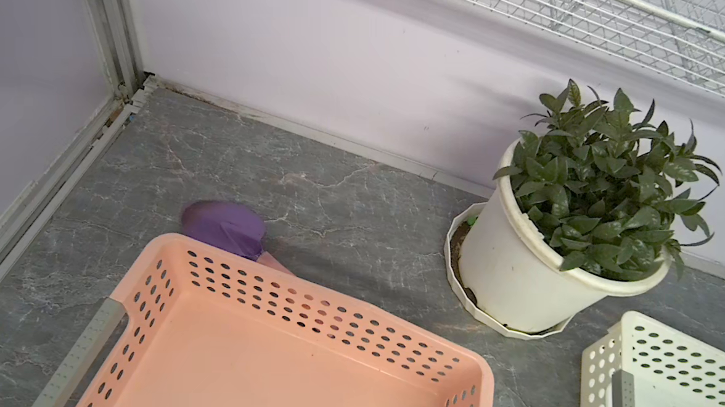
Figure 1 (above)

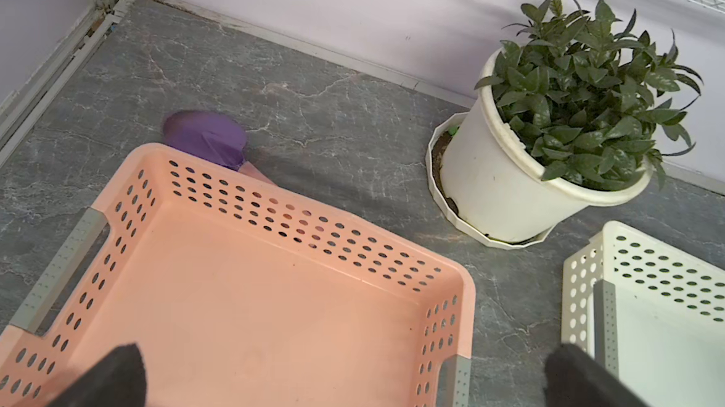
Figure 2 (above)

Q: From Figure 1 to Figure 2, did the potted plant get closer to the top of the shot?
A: yes
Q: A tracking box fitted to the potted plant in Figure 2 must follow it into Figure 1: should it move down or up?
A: down
